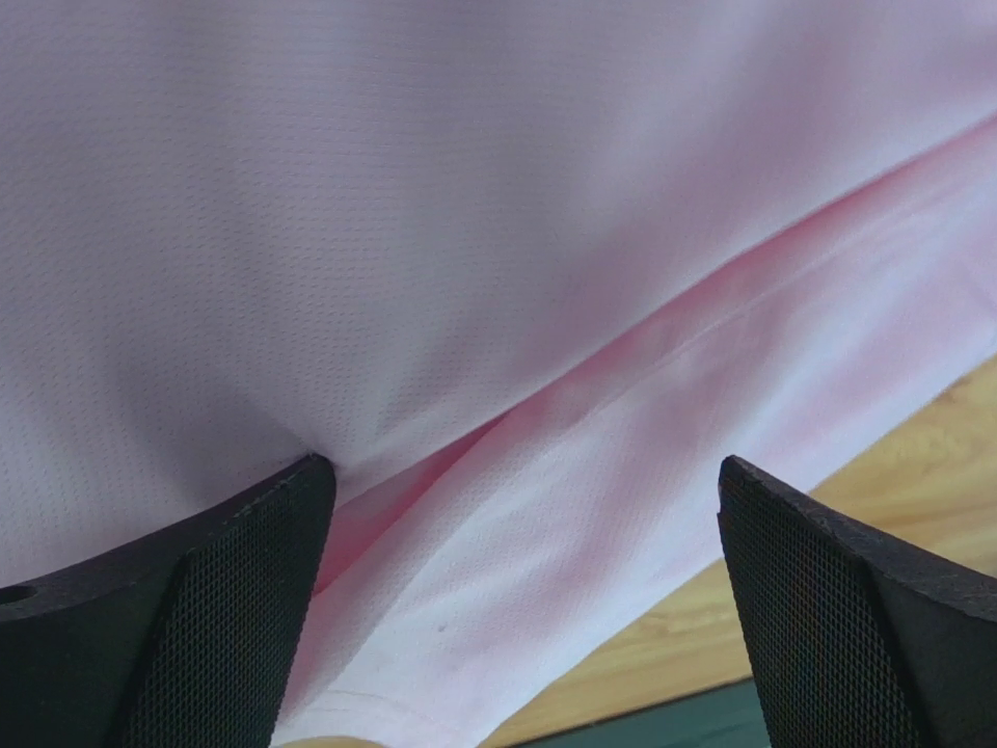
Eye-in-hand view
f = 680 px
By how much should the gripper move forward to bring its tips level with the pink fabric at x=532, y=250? about 2.6 centimetres
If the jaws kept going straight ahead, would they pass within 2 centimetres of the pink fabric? no
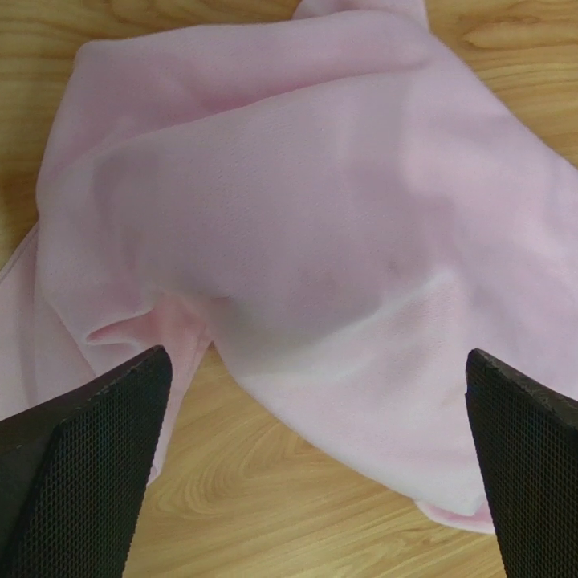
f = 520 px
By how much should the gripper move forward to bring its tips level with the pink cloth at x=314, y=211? about 4.3 centimetres
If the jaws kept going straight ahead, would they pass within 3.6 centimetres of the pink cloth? yes
